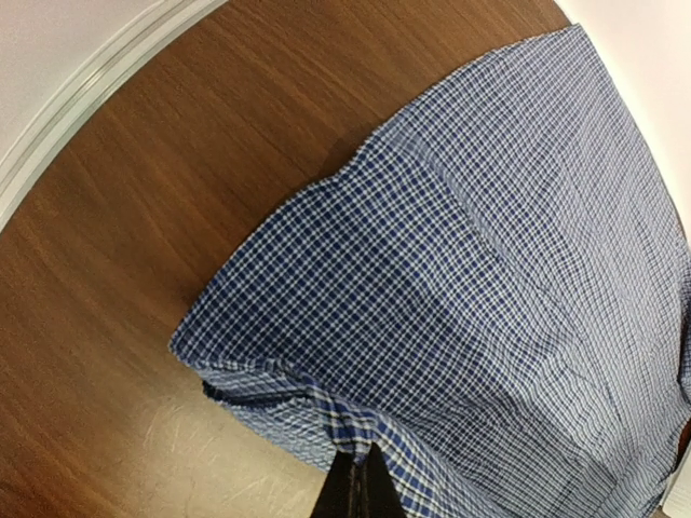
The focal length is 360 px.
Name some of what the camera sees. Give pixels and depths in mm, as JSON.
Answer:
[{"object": "check cloth", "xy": [454, 281], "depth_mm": 230}]

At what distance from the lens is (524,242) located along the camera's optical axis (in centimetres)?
24.8

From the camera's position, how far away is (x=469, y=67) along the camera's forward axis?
0.23 m

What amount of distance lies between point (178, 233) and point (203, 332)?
2.19 inches

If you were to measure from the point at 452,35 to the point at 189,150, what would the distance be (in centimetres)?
20.6

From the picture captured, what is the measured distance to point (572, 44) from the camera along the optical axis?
10.47 inches

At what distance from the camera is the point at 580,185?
0.884 feet

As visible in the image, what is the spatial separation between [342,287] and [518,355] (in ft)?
0.48

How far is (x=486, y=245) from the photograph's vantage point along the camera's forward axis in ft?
0.75

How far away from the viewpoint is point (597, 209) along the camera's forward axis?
0.915 feet

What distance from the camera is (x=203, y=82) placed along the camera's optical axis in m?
0.18

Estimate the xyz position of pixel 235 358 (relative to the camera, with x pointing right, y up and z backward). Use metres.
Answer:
(-0.065, -0.048, -0.187)

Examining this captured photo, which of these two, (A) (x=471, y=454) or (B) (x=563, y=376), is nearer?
(A) (x=471, y=454)

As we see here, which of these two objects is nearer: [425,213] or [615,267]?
[425,213]

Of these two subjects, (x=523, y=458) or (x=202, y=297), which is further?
(x=523, y=458)

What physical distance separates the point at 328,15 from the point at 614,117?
0.30m

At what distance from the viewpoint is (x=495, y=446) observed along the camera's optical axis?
9.62 inches

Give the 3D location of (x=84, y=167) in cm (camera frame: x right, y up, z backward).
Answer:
(-15.3, 5.8, -16.2)
